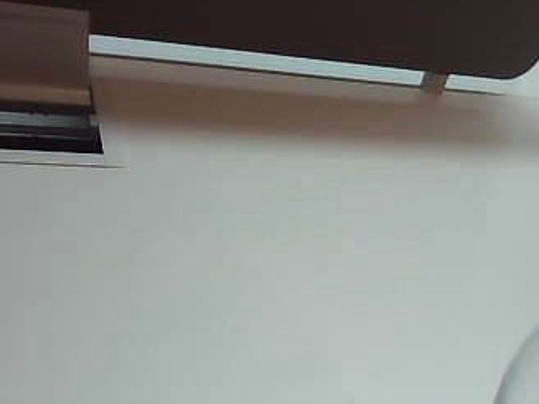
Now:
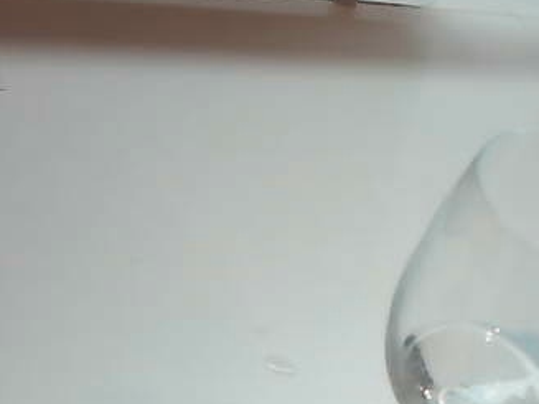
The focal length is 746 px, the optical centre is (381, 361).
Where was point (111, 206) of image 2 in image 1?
[215, 278]
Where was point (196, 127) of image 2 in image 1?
[294, 206]
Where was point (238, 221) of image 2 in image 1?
[330, 295]
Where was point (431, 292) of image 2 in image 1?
[538, 385]
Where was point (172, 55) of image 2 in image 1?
[273, 138]
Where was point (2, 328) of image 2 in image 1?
[115, 389]
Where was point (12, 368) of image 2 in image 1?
out of view
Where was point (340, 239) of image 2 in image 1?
[424, 316]
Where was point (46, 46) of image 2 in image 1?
[162, 129]
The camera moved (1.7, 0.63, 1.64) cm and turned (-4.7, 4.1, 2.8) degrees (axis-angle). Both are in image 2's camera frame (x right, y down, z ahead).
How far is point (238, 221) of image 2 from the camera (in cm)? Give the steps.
In image 1: (330, 295)
Lens distortion: small
Corrected for the turn = (330, 295) rotated by (4.7, -4.1, -2.8) degrees = (270, 236)
Shift in x = 270 - 238 = 32 px
Pixels from centre = 270 - 381 = -111 px
Depth = (focal length × move right - pixels from centre × move ahead) / shift = (746 × 1.7 - (-111) × 1.64) / 32 = (1268.2 - (-182.04)) / 32 = 1450.24 / 32 = 45.3 cm
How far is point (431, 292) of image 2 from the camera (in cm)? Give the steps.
In image 1: (538, 385)
Lens distortion: small
Corrected for the turn = (538, 385) rotated by (4.7, -4.1, -2.8) degrees = (483, 318)
Shift in x = 483 - 431 = 52 px
Pixels from centre = 483 - 381 = 102 px
Depth = (focal length × move right - pixels from centre × move ahead) / shift = (746 × 1.7 - 102 × 1.64) / 52 = (1268.2 - 167.28) / 52 = 1100.92 / 52 = 21.2 cm
